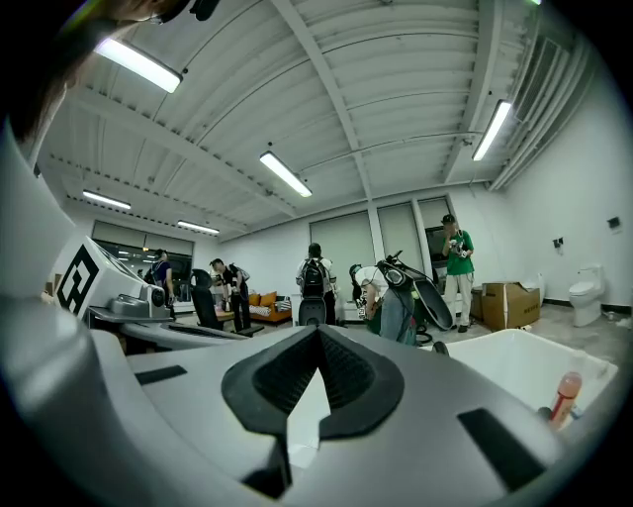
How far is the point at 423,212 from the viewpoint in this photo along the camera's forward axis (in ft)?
9.805

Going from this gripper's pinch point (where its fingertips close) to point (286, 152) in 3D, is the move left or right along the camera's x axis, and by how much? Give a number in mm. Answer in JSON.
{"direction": "left", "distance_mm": 489}

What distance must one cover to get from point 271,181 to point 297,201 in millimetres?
956

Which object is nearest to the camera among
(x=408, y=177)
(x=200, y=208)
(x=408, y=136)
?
(x=408, y=136)

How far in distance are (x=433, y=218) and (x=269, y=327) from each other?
461.9 centimetres

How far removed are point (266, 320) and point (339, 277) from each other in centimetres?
213.2

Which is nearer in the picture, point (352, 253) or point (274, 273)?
point (352, 253)

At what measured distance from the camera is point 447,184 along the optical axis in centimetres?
251.5

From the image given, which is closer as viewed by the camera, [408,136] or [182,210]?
[408,136]

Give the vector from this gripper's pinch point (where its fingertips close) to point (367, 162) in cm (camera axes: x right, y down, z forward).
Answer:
(89.4, -165.8, 226.1)

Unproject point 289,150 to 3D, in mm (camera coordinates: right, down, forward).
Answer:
(-441, -1583, 2021)

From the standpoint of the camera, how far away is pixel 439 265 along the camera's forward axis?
108.10 inches

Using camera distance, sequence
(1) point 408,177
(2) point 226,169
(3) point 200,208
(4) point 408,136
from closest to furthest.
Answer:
1. (4) point 408,136
2. (2) point 226,169
3. (1) point 408,177
4. (3) point 200,208

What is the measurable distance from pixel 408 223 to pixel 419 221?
266 mm

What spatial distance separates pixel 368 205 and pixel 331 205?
35.33 inches

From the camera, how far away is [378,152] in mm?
2098

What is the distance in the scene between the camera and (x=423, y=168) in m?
2.414

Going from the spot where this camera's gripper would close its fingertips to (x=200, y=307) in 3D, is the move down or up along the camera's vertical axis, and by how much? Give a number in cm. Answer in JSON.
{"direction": "down", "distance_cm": 41.1}

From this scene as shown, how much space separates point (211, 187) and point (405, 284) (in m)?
3.648

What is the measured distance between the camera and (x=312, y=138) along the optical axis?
183.2 centimetres

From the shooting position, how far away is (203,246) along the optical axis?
4943 millimetres

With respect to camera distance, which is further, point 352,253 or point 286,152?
point 352,253

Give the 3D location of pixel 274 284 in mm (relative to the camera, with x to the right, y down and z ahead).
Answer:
(-1279, 949, 4253)

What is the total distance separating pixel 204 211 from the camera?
135.52 inches

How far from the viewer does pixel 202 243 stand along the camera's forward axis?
4914mm

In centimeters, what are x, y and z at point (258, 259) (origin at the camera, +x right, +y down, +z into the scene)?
(-191.0, 24.0, 462.1)

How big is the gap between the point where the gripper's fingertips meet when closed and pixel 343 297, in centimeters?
357.3
